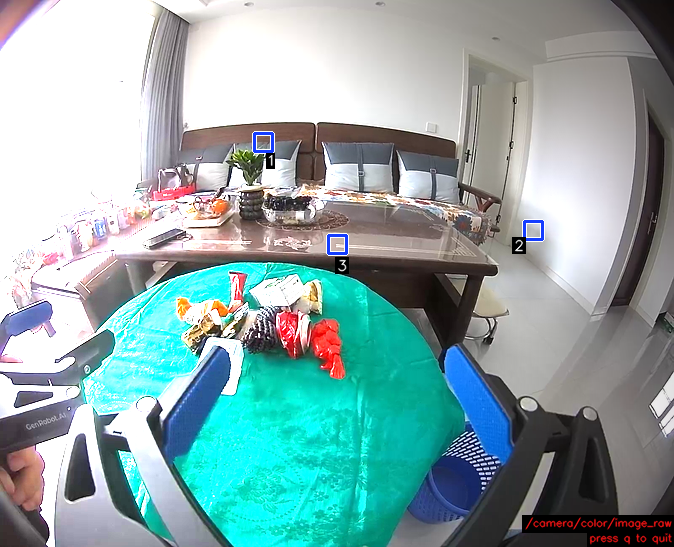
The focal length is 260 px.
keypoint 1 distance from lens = 2.0 metres.
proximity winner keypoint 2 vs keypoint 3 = Keypoint 3.
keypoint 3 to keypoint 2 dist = 2.5 metres.
